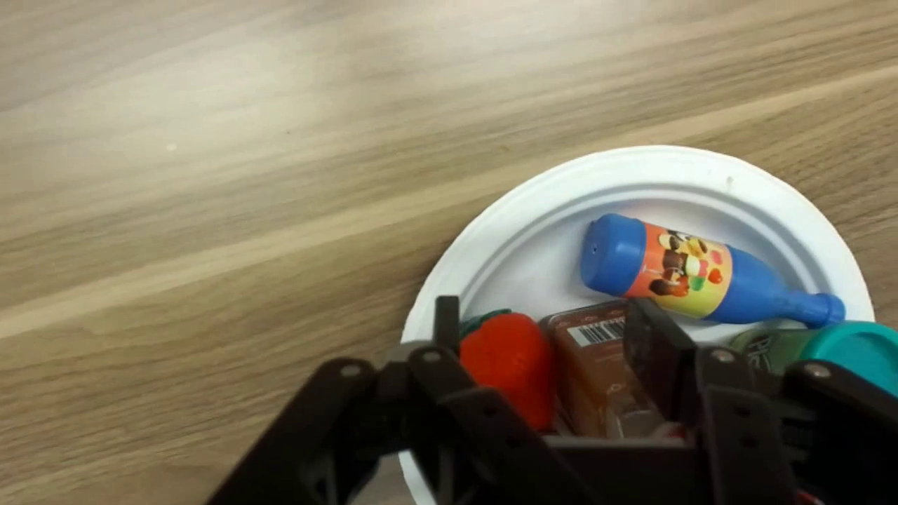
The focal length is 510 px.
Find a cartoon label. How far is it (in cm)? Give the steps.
Position in the image: (684, 278)
Endpoints: (643, 261), (728, 286)
Span in the image = √((728 - 643)² + (286 - 261)²) = 89 px
Actual span ≈ 3.5 cm
Distance from the camera = focal length × actual span / span in the image = 510 × 3.5 / 89 = 20.1 cm
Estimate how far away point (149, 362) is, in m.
0.225
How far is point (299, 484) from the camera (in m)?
0.084
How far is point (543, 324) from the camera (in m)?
0.230
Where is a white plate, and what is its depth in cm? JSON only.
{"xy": [690, 190], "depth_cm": 21.7}
